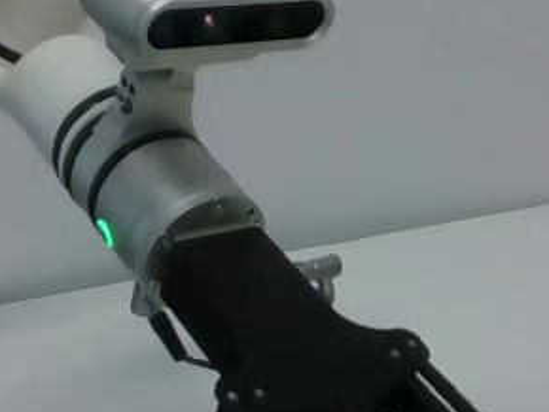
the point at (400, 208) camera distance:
886 millimetres.
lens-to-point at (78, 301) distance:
806 millimetres.
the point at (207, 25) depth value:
423 millimetres.
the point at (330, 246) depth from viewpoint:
862 millimetres.
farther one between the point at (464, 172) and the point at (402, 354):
The point at (464, 172).
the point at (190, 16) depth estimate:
418 millimetres.
